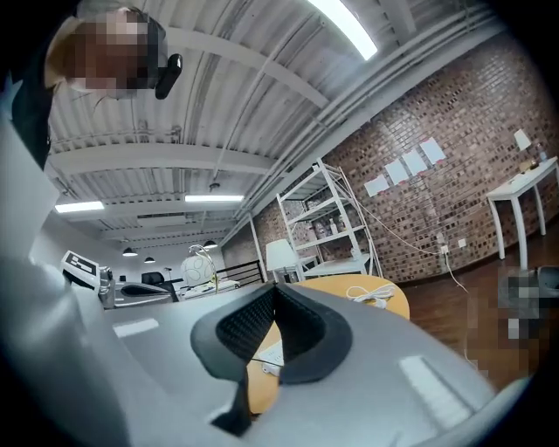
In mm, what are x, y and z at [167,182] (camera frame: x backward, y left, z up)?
(-2004, 2159, 706)

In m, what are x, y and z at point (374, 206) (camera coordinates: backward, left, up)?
(-1.455, -1.202, 0.157)

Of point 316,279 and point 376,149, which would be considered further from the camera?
point 376,149

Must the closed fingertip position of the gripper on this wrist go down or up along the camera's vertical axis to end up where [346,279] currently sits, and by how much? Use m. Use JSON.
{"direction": "down", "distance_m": 0.302}

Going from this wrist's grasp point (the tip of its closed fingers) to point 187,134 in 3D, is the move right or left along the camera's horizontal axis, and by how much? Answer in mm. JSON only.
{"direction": "left", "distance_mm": 1245}

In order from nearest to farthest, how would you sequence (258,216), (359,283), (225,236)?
(359,283)
(258,216)
(225,236)

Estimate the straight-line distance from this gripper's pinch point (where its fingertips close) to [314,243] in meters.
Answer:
1.56

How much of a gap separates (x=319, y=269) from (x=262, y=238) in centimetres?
214.2

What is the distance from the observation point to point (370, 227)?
1.51m

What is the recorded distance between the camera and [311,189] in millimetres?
1983

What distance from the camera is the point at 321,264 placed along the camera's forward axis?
6.401 feet

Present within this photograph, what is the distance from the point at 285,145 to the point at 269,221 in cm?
178.6

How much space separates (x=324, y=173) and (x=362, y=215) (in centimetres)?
76.0

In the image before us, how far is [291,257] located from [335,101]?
178.0 cm

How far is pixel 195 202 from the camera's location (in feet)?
9.39

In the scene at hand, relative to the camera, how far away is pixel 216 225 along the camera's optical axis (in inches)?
166.64

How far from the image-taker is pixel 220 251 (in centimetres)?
500.3

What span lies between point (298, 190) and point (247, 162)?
96.7 centimetres

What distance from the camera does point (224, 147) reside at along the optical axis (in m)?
1.50

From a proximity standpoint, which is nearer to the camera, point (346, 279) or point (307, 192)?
point (346, 279)

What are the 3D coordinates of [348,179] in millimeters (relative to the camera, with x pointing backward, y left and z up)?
(-1700, -969, 562)

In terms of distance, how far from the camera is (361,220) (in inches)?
61.73

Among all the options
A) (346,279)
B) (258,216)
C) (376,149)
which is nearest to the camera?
(346,279)

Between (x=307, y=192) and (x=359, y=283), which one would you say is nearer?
(x=359, y=283)

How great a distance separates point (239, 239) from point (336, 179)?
13.167 ft

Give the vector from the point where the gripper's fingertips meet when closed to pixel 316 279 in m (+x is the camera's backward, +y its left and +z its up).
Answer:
(-0.777, -0.274, -0.392)

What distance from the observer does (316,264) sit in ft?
7.07
